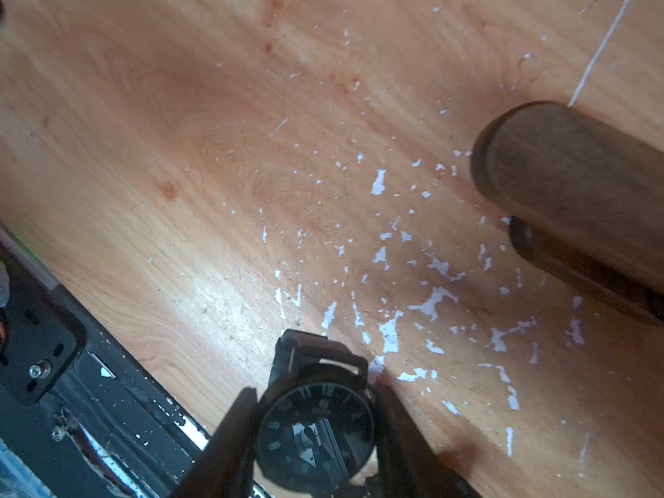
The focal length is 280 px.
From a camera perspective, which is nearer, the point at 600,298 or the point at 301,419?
the point at 301,419

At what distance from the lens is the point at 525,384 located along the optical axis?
172 mm

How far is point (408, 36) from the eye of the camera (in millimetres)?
155

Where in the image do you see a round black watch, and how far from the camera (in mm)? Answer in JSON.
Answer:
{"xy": [315, 427], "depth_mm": 81}

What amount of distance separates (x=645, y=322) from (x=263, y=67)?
0.839ft

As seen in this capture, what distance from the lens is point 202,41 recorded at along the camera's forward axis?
15.4cm

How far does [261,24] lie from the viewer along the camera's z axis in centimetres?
15.3

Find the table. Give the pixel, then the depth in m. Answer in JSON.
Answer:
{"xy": [187, 172], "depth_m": 0.159}

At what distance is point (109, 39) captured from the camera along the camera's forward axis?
0.503 feet

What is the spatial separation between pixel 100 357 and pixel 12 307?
6.3cm

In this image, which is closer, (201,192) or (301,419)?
(301,419)

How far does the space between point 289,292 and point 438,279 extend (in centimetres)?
8.7

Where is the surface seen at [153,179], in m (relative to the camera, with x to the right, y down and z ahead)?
(-0.106, -0.038, 0.160)

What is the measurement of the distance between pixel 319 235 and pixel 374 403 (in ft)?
0.31

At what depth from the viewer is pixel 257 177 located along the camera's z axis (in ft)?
0.52

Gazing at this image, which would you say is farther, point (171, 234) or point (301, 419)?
point (171, 234)

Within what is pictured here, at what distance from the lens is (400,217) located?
16.3cm

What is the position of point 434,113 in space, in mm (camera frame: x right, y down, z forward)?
(57, -71, 158)

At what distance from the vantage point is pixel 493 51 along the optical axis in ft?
0.51
